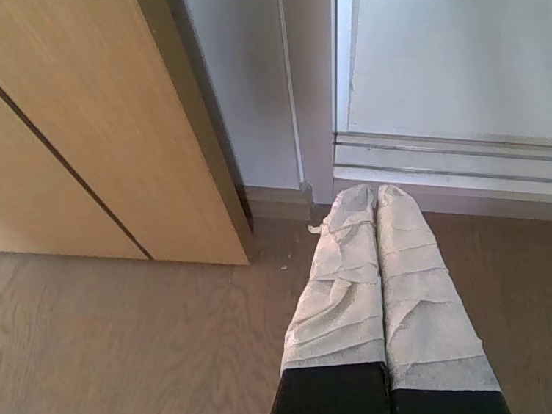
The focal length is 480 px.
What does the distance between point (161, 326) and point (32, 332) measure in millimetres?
188

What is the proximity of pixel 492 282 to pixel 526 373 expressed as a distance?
14.0 centimetres

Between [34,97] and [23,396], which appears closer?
[34,97]

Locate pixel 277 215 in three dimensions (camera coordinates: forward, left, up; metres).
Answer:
(0.775, -0.006, -0.014)

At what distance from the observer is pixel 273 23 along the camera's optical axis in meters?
0.471

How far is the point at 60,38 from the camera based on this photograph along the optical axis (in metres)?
0.367

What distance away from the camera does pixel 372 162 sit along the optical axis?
0.745 meters

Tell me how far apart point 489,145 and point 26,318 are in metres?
0.755

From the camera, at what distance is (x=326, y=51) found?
0.505m

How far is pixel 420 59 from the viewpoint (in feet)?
2.713

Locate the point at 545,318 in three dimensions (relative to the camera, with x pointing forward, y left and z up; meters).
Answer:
(0.669, -0.403, -0.167)

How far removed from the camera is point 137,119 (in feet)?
1.443

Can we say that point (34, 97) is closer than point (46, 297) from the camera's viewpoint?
Yes

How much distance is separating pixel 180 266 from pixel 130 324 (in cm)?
11.0

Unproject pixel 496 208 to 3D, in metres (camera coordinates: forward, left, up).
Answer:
(0.736, -0.355, -0.003)

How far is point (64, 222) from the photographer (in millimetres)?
645

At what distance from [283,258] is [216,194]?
9.41 inches

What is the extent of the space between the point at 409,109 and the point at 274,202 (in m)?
0.272

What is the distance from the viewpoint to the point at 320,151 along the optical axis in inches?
26.36

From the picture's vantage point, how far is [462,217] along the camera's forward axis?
759 mm

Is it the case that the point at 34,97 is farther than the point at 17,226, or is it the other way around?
the point at 17,226
